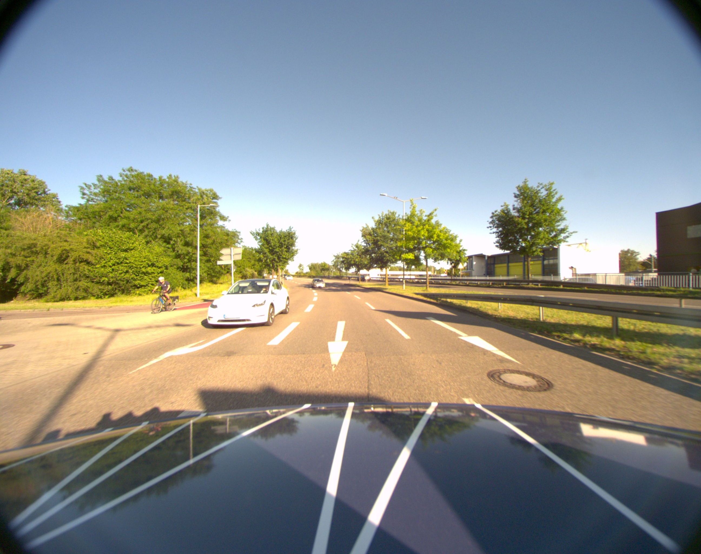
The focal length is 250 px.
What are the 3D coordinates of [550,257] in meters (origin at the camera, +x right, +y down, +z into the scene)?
(29.13, -3.27, 36.15)

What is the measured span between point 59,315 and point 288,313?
12214mm

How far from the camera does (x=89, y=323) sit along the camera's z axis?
32.6 ft

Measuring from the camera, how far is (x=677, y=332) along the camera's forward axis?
13.1ft

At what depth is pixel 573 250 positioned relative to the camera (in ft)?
115

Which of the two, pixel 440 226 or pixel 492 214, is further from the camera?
pixel 492 214

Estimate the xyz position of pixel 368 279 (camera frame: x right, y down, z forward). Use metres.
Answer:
(3.73, -0.03, 56.54)

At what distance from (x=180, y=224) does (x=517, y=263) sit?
4881 cm

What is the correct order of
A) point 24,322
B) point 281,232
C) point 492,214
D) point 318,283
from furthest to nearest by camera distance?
point 318,283 > point 281,232 > point 492,214 > point 24,322

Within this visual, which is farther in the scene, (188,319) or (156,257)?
(156,257)

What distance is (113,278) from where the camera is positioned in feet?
61.3

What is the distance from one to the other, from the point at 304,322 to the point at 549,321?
830 centimetres

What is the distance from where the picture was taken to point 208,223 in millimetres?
33931

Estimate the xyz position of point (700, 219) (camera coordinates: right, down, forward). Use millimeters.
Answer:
(28013, -4818, 19773)

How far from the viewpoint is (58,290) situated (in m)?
17.7

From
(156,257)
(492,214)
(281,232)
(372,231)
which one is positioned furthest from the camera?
(372,231)

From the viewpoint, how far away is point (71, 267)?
17.4 meters

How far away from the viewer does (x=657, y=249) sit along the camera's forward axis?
72.6 feet

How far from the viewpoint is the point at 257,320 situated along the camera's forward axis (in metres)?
7.67

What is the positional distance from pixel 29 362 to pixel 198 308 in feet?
36.0

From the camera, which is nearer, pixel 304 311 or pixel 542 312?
pixel 542 312

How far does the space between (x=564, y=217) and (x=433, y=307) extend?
18657 mm

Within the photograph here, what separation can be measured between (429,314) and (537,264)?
3742 cm
